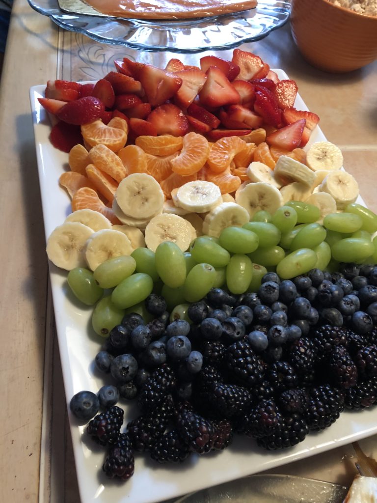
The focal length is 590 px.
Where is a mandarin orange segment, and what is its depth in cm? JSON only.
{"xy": [160, 144], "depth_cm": 39.6}
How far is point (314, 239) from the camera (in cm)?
34.6
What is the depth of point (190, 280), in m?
0.317
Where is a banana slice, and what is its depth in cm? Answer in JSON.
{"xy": [169, 231], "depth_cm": 35.6}
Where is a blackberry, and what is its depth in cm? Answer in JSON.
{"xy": [150, 425], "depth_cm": 28.9}
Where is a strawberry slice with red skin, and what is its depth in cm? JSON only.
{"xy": [81, 110], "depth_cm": 39.5}
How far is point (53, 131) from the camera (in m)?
0.405
